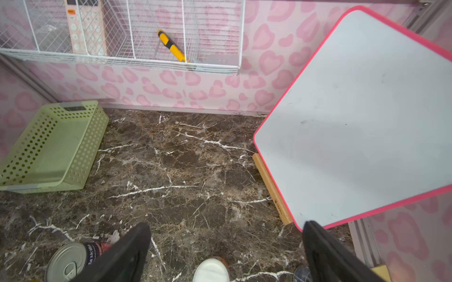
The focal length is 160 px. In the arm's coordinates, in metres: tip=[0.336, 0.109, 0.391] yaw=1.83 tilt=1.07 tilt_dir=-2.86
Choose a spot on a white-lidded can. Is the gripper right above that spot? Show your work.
White-lidded can: pixel (212, 270)
Going straight down, the gripper lands at: (230, 253)
Offset right in the image ≈ -0.032 m
Offset up in the image ≈ -0.029 m
Image right, in the arm's axes = (cos(yaw), sin(yaw)) = (cos(1.83), sin(1.83)) = (-0.256, 0.967)
Image up, in the arm's axes = (-sin(yaw), cos(yaw)) = (-0.967, -0.256)
Move = offset right · image right + offset up · image up = -0.032 · (-0.256, 0.967) + (-0.029) · (-0.967, -0.256) = (0.036, -0.024) m
New position = tip + move = (0.336, 0.109) + (0.036, -0.024) = (0.372, 0.085) m
Distance to move = √(0.036² + (-0.024)²) = 0.043 m
Lined up (within 0.02 m)? 0.043 ≥ 0.02, so no
